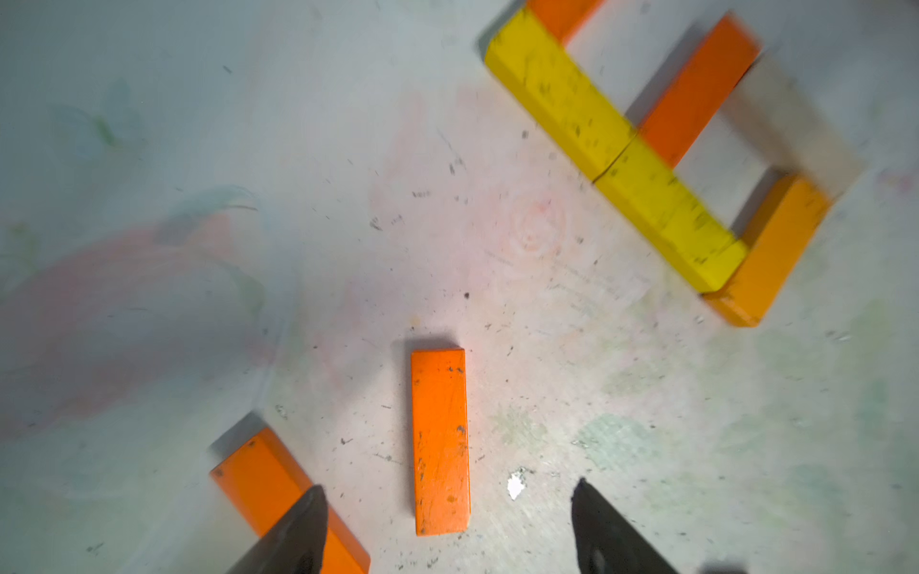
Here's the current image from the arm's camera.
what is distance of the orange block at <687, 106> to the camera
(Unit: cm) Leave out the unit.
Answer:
17.5
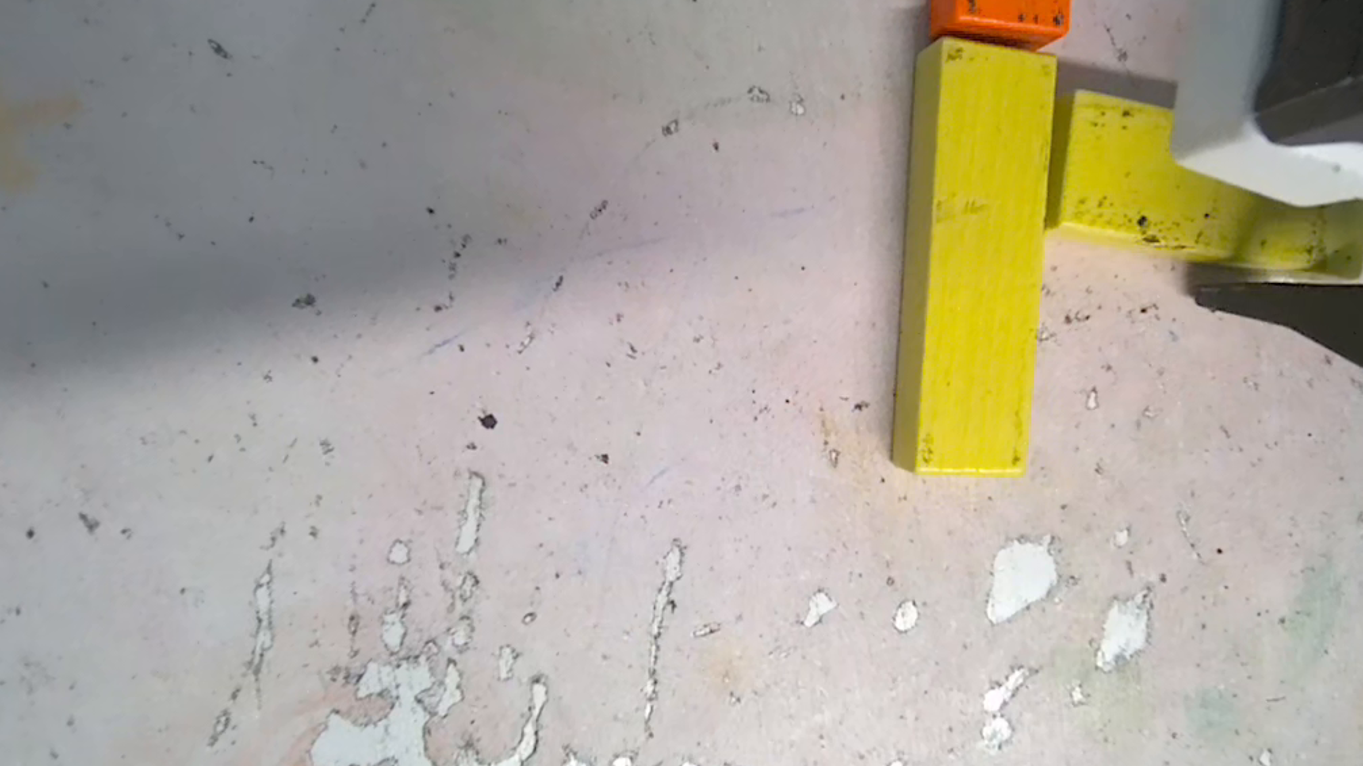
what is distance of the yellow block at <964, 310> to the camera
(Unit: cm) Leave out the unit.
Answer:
20.3
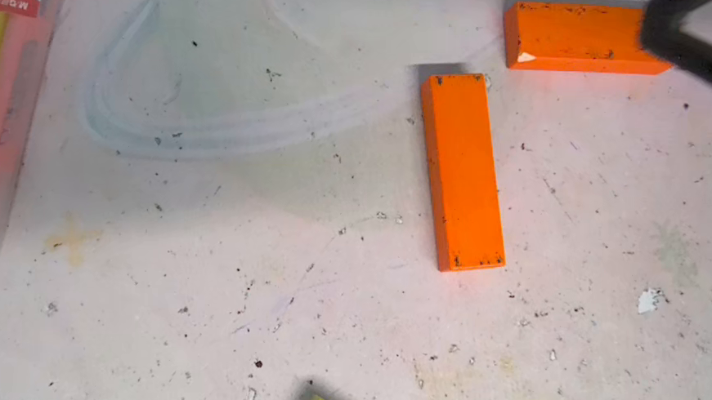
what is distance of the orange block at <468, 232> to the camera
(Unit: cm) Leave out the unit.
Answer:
25.8
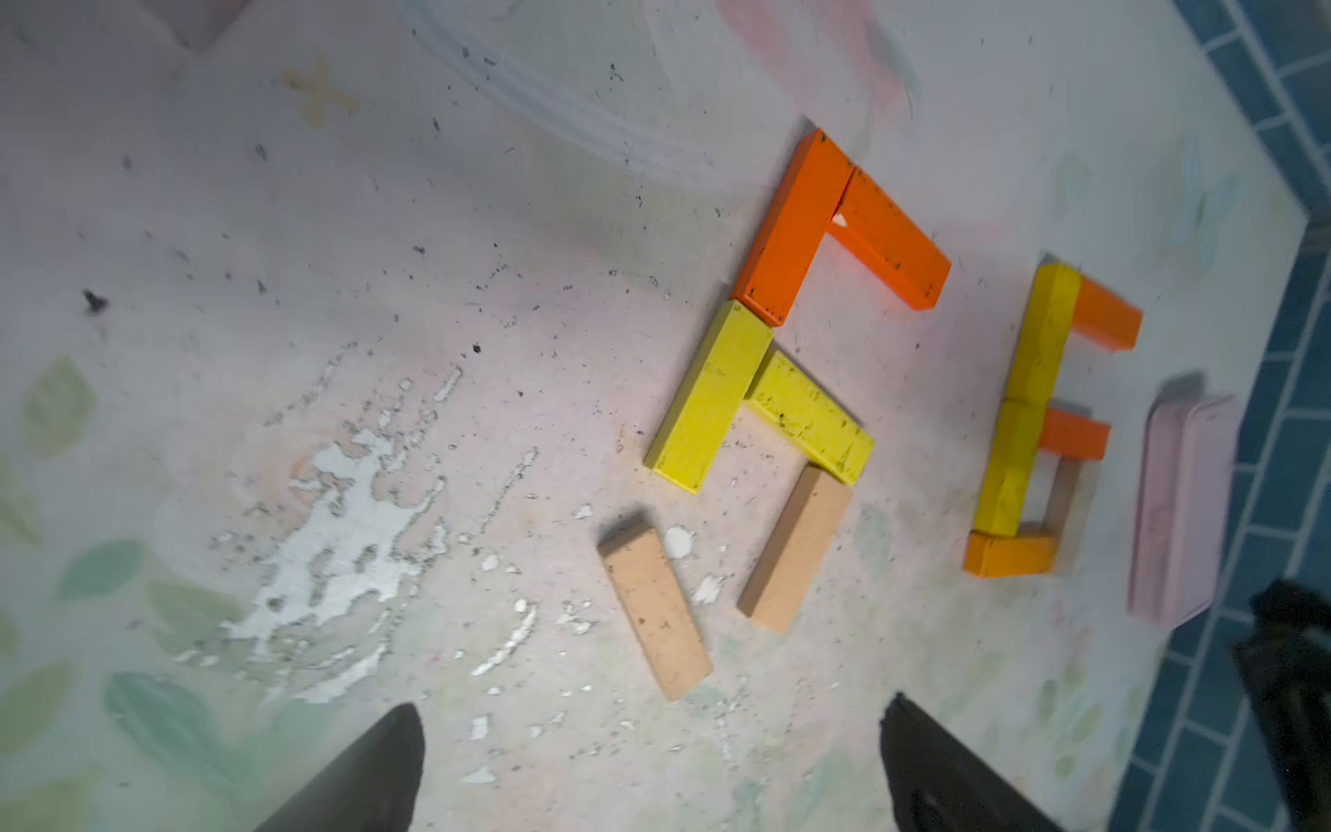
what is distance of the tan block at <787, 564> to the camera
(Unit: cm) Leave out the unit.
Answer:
26.6
